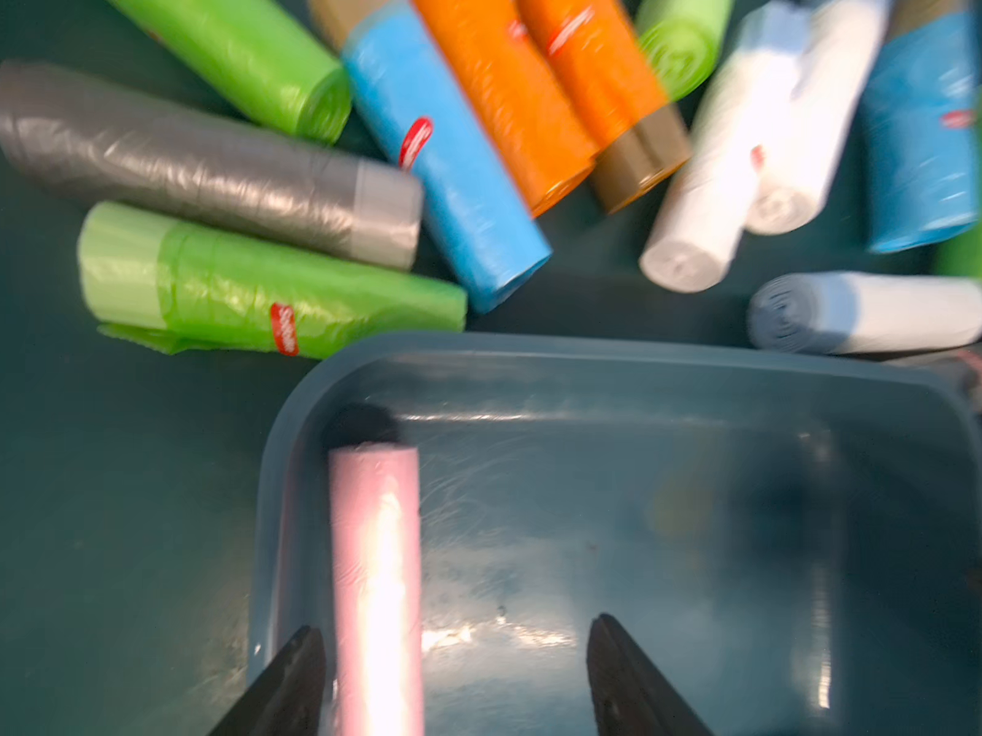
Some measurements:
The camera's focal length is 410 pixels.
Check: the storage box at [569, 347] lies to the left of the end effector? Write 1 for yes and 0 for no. 0
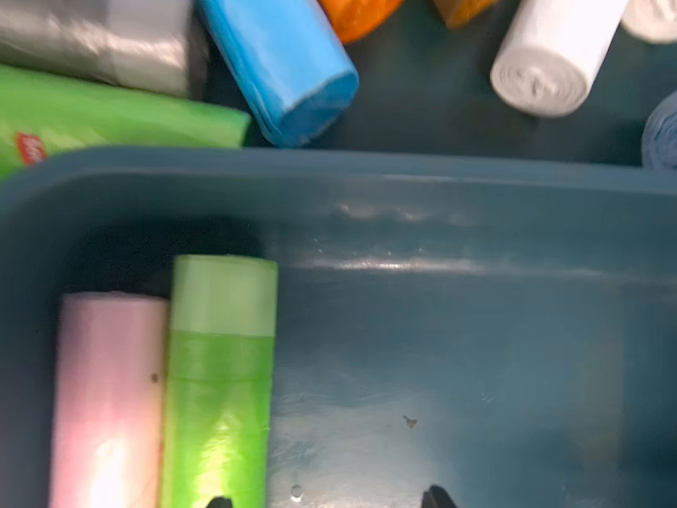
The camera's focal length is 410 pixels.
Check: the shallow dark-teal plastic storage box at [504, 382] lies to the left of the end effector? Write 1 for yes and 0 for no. 0
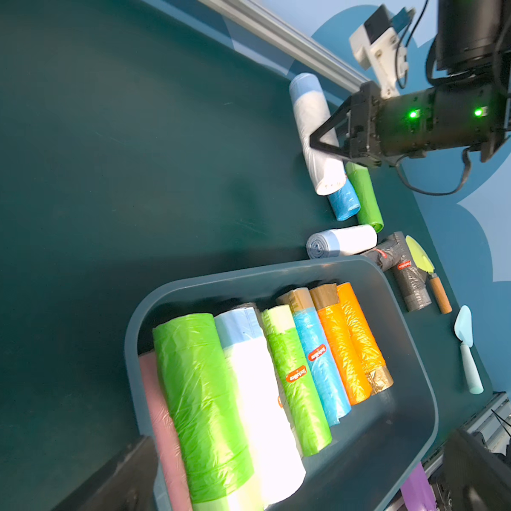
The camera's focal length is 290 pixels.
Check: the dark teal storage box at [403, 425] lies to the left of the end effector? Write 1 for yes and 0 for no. 0
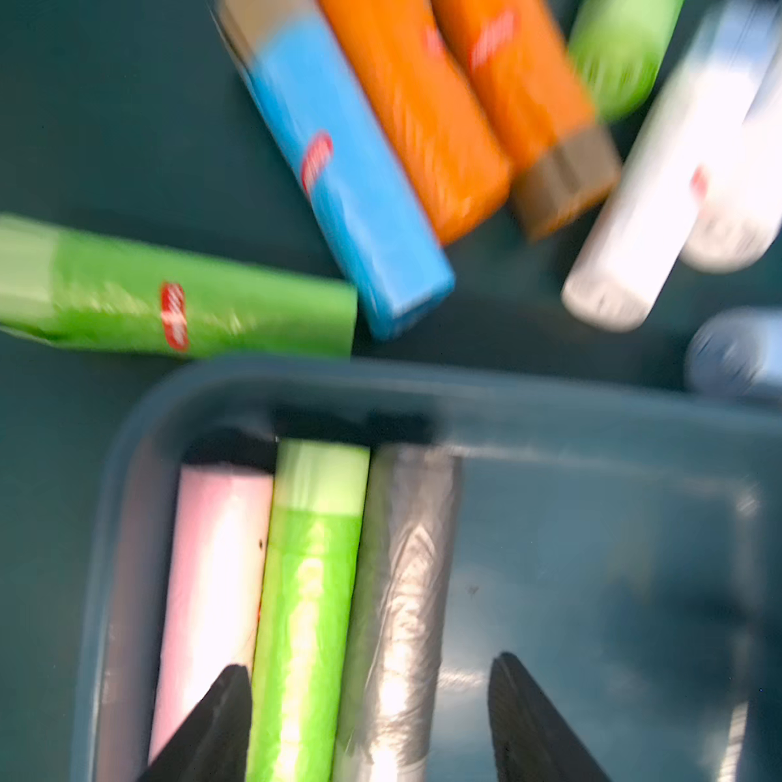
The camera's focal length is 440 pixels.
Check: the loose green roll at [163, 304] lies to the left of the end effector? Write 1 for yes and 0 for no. 1
